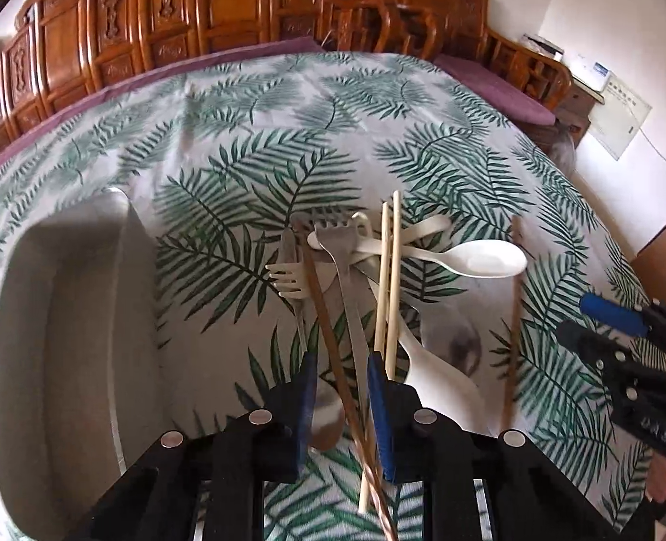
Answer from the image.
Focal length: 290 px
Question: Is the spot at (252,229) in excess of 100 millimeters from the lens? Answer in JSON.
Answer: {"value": true}

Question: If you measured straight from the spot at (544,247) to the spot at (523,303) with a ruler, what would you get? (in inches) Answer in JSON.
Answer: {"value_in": 3}

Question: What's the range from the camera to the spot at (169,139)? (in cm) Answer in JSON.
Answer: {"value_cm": 26}

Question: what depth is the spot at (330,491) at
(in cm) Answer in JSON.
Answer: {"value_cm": 12}

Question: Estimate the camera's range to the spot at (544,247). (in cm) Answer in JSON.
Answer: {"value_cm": 22}

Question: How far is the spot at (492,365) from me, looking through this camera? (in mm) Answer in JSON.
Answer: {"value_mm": 160}

